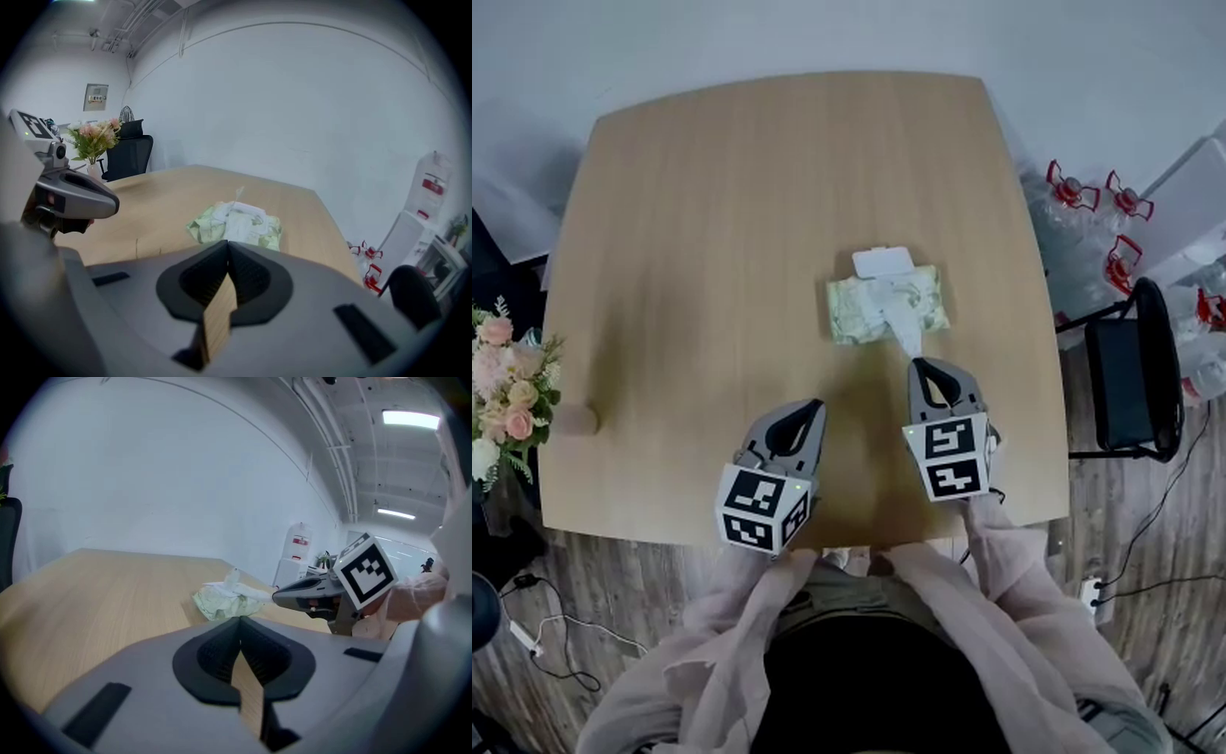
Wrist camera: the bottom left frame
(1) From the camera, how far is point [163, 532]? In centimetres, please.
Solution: Around 66.4 centimetres.
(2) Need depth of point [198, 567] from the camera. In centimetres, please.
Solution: 61.3 centimetres from the camera.
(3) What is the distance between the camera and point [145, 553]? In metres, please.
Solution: Close to 0.619 metres.
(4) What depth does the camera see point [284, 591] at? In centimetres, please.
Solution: It's about 19.7 centimetres away.
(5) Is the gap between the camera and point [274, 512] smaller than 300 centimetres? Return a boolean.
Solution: true
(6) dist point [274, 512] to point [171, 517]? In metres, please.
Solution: roughly 0.990 metres
